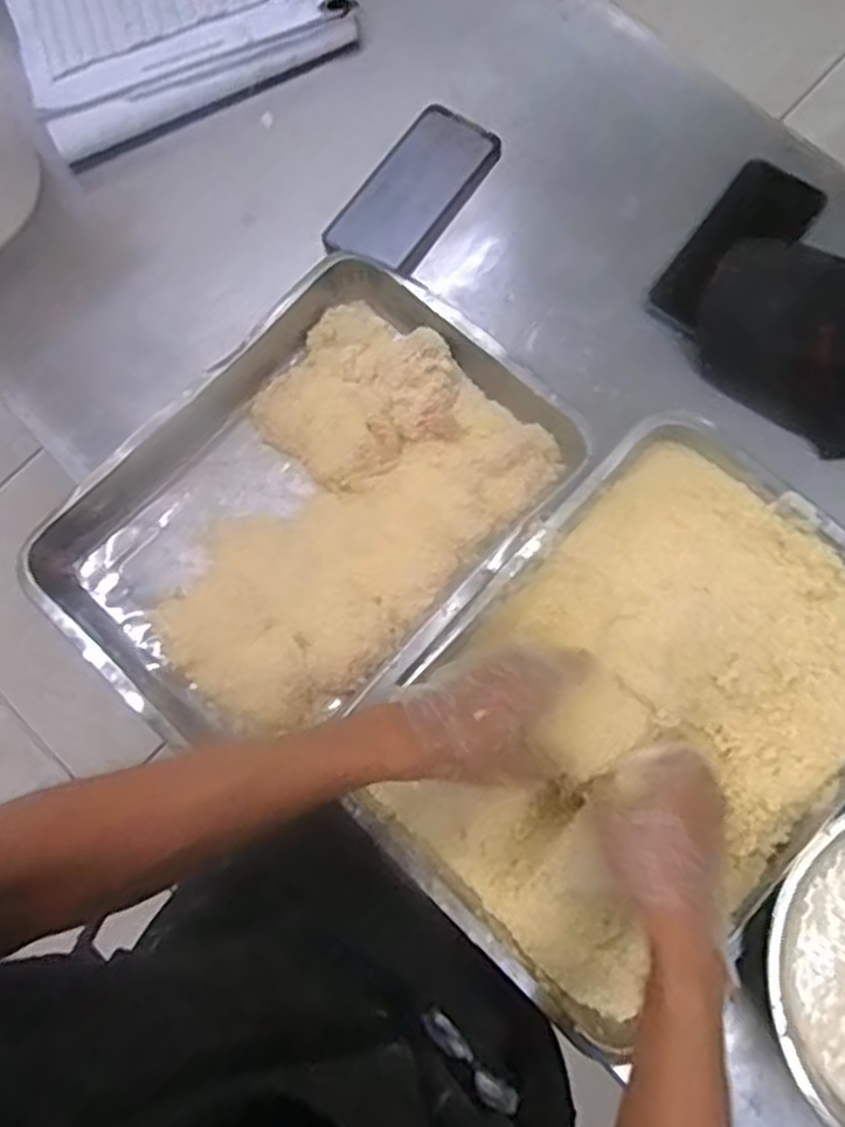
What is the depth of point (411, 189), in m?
0.717
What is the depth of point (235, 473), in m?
0.612
